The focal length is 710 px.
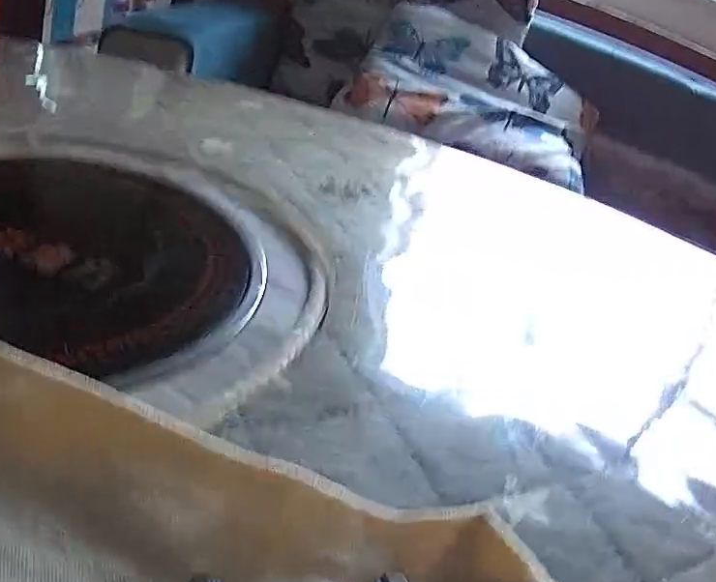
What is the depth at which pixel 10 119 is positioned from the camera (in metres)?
0.467

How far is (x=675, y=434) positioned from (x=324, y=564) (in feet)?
0.707

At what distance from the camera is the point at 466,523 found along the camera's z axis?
0.164 meters

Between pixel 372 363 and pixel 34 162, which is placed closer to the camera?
pixel 372 363

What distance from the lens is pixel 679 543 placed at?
0.253 m

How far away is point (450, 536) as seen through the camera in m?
0.165

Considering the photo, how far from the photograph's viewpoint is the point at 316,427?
0.844 feet

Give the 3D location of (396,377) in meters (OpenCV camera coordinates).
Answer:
(0.016, 0.035, 0.297)

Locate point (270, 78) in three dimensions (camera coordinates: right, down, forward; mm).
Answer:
(-222, -570, 1889)

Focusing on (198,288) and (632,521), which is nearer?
(632,521)

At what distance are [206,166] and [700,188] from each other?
176.8 centimetres

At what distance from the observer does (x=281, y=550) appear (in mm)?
176

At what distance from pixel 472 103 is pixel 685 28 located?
1238 millimetres

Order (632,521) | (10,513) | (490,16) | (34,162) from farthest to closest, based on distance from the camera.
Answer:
(490,16) > (34,162) > (632,521) > (10,513)

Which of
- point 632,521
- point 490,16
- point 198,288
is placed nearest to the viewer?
point 632,521

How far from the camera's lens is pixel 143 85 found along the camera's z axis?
0.587 meters

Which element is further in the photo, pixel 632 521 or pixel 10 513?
pixel 632 521

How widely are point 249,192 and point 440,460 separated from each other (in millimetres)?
225

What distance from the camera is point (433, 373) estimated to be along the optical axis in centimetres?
30.8

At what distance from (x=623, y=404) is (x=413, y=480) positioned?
135mm

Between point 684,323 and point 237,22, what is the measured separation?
1.484 metres

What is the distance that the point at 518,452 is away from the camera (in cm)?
27.5

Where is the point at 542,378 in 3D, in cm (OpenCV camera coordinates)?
(8.5, 3.8, 32.9)
